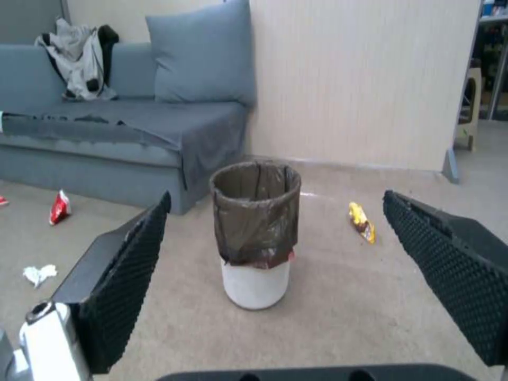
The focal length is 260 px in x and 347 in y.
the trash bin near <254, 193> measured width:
21.3 cm.
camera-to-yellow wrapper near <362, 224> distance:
103.6 cm.
